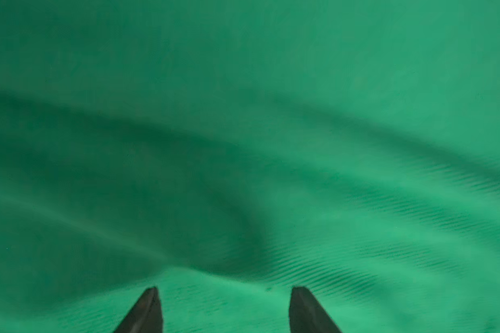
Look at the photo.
[request] What forward distance along the tool axis separates the fingertips from the green fabric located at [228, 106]?
[reply] about 3cm
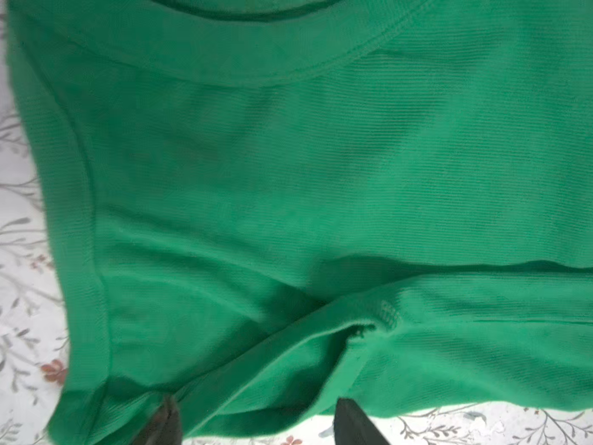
[request] What forward distance along the tool axis separates the fingertips from the green fabric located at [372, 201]?
[reply] about 9cm
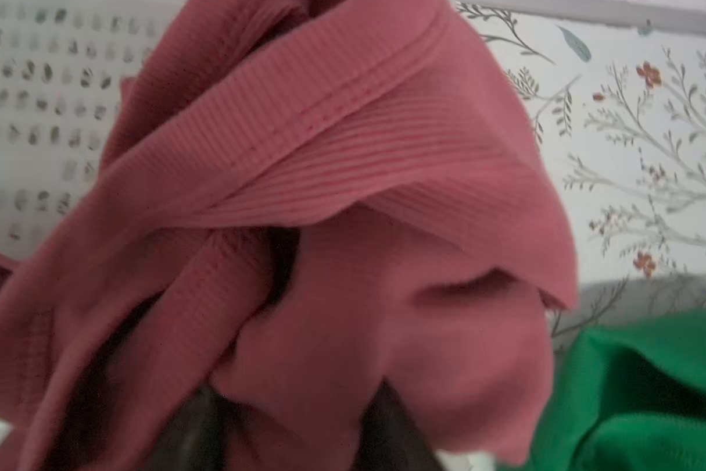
[request] What forward distance along the tool axis separates the fingertips from the green cloth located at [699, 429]?
[reply] about 5cm
